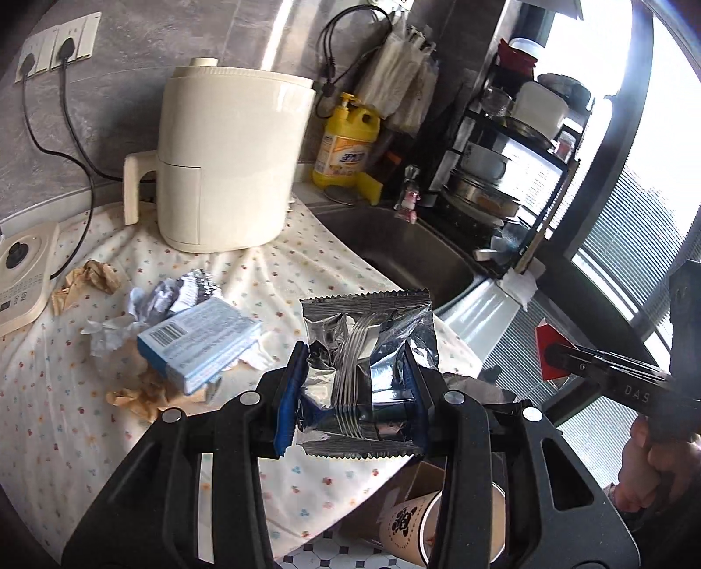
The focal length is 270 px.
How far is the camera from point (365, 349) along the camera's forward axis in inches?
4.25

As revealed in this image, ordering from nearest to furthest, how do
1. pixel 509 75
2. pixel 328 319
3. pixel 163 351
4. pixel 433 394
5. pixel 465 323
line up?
pixel 433 394 < pixel 328 319 < pixel 163 351 < pixel 465 323 < pixel 509 75

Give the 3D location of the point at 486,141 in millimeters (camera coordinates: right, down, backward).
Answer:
(426, -435, -681)

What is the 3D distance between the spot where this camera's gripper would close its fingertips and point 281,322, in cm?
19.0

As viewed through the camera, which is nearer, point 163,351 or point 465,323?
point 163,351

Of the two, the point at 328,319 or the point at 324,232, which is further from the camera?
the point at 324,232

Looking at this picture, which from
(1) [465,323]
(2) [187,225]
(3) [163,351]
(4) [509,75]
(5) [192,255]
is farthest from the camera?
(4) [509,75]

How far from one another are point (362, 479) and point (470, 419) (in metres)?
0.187

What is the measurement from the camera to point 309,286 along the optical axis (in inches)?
14.39

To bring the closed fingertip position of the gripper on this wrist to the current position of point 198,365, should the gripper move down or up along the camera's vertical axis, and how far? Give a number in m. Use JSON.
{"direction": "down", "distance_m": 0.027}

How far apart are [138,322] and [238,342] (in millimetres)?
98

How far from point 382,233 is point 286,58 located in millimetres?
488

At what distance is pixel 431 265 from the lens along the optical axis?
0.653 metres

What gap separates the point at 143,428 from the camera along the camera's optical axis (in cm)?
15.4

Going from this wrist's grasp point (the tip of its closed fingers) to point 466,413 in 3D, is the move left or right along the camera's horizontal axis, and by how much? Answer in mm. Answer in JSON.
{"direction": "right", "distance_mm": 35}

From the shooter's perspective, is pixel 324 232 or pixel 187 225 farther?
pixel 324 232

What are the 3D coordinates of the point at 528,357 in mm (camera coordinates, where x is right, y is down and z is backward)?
(618, 269, -761)

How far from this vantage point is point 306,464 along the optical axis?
191 millimetres

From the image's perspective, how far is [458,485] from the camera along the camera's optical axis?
4.3 centimetres

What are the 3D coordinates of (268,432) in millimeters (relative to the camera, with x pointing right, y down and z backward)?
(-24, 44, -67)

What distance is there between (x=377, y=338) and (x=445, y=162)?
0.722 metres

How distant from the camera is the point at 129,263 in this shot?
10.75 inches

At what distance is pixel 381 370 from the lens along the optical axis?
0.102 m

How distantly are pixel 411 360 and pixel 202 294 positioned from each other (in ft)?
0.781

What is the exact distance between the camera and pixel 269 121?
261 mm

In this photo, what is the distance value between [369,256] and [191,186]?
504 mm

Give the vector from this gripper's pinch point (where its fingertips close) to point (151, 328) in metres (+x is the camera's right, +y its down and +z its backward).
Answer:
(-0.165, 0.005, -0.046)
